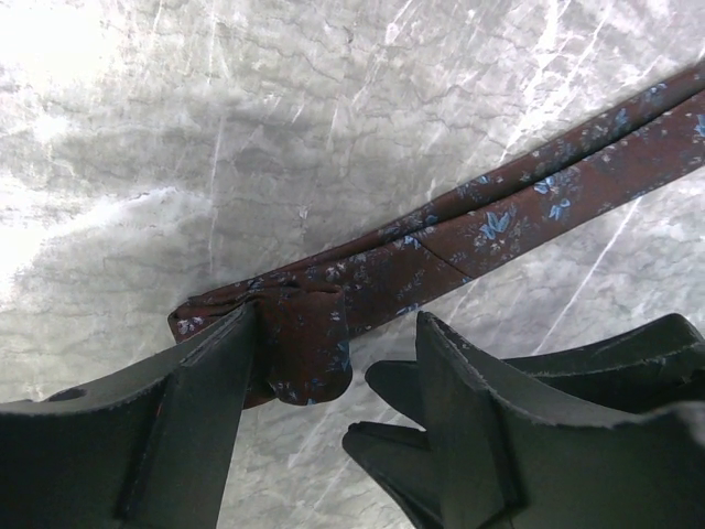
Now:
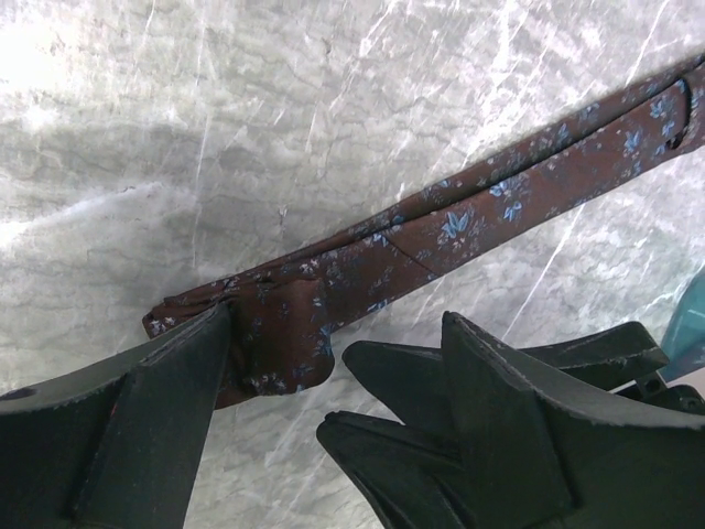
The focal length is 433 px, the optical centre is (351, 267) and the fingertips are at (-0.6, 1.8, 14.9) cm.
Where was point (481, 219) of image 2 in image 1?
[524, 219]
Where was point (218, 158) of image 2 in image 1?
[233, 160]
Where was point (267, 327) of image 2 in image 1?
[284, 336]
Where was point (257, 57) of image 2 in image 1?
[272, 51]
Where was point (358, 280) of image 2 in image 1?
[387, 284]
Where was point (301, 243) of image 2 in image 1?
[323, 245]
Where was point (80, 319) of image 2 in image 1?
[99, 325]
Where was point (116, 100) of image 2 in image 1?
[126, 105]
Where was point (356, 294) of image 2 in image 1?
[384, 298]
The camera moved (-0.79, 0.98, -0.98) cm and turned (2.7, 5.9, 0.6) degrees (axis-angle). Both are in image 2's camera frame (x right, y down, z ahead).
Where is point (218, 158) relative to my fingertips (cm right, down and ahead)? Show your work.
Match in image 1: (233, 160)
Lens distortion: small
Without the rotation = (233, 160) rotated by (-2.7, -5.9, -0.6) degrees = (184, 180)
Shift in x = 184 - 218 = -34 px
Pixels from centre = 184 - 351 = -167 px
Depth = (focal length * move right - pixels from centre * move ahead) / shift = (433 * (-0.79) - (-167) * (-0.98)) / (-34) = (-342.07 - 163.66) / (-34) = -505.73 / (-34) = 14.9 cm
Right of the camera = (x - centre x) * depth / focal length = (218 - 351) * 14.9 / 433 = -4.6 cm
Down from the camera = (y - centre y) * depth / focal length = (158 - 267) * 14.9 / 433 = -3.8 cm
Offset = (right, down, depth) - fingertips = (-4.6, -3.8, 14.9) - (-0.6, 1.8, 14.9) = (-4.0, -5.6, 0.0) cm
If I closed now, would that point be between the fingertips? no
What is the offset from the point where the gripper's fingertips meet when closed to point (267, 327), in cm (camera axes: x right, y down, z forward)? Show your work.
Match in image 1: (284, 336)
Lens distortion: small
Without the rotation = (284, 336) rotated by (-2.7, -5.9, -0.6) degrees = (237, 360)
Shift in y = 360 - 327 = 33 px
Pixels from centre = 360 - 267 = 93 px
Depth = (focal length * move down - pixels from centre * move ahead) / shift = (433 * 0.98 - 93 * (-0.98)) / 33 = (424.34 - (-91.14)) / 33 = 515.48 / 33 = 15.6 cm
Right of the camera = (x - centre x) * depth / focal length = (267 - 351) * 15.6 / 433 = -3.0 cm
Down from the camera = (y - centre y) * depth / focal length = (327 - 267) * 15.6 / 433 = 2.2 cm
Offset = (right, down, depth) - fingertips = (-3.0, 2.2, 15.6) - (-0.6, 1.8, 14.9) = (-2.4, 0.4, 0.7) cm
If I closed now, would that point be between the fingertips? maybe
